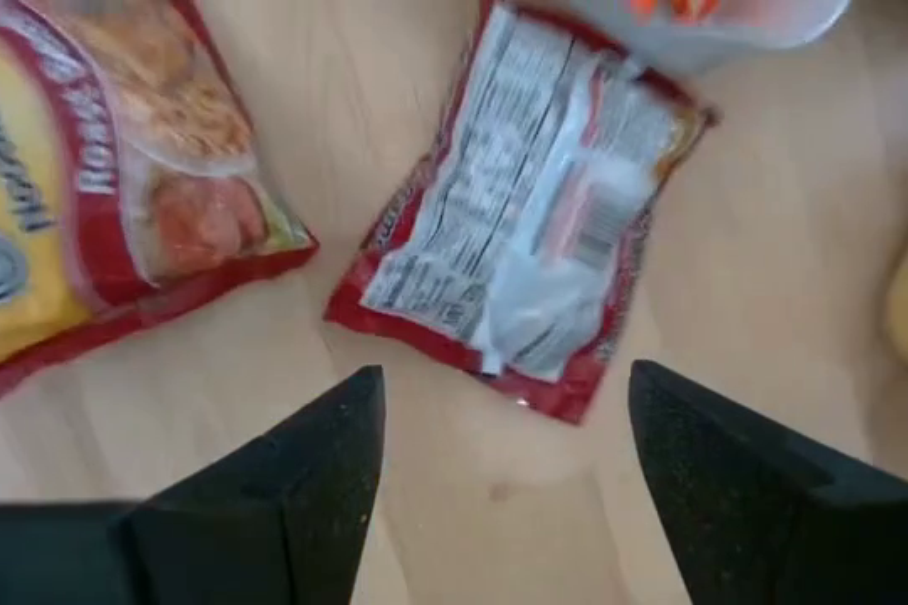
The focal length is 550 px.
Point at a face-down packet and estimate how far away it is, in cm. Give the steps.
Position in the image: (538, 207)
Edge pixels: (454, 366), (598, 33)
Size in the image = √((598 − 454)² + (366 − 33)²) = 363 px
Actual size ≈ 15.1 cm
Depth = focal length × actual size ÷ size in the image = 550 × 15.1 ÷ 363 = 22.9 cm
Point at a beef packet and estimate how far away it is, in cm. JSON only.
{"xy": [78, 187], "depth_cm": 17.0}
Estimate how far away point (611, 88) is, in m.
0.224
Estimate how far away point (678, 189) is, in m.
0.252
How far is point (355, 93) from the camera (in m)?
0.223
